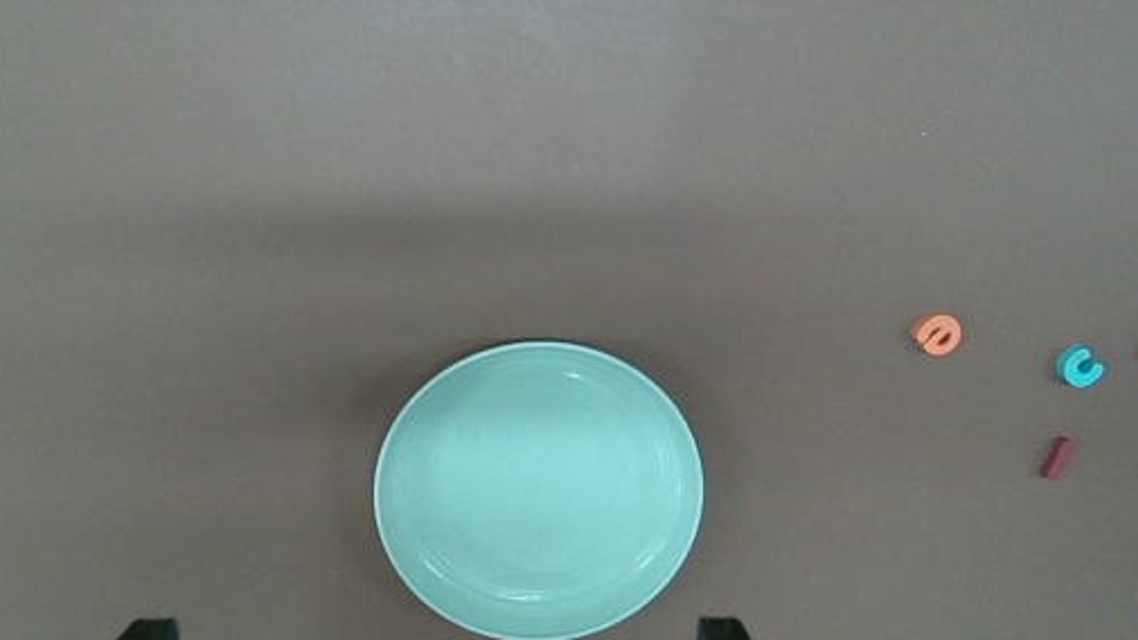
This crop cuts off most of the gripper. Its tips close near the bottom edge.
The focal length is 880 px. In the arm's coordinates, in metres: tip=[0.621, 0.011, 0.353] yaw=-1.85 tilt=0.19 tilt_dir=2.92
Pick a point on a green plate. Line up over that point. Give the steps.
Green plate: at (539, 492)
Where the gripper would land: (470, 246)
Gap right in the picture ~ 0.039 m
Gap up in the picture ~ -0.155 m
Picture right, in the arm's axes = (cos(yaw), sin(yaw)) = (cos(-1.85), sin(-1.85)) = (-0.276, -0.961)
Picture up, in the arm's axes = (-sin(yaw), cos(yaw)) = (0.961, -0.276)
Move = gap right * picture right + gap up * picture up = 0.039 * (-0.276, -0.961) + (-0.155) * (0.961, -0.276) = (-0.160, 0.005) m
Goal = tip + move = (0.621, 0.011) + (-0.160, 0.005) = (0.461, 0.016) m
Length of the move = sqrt((-0.160)**2 + 0.005**2) = 0.160 m
Lined up already (within 0.02 m)? 0.160 >= 0.02, so no
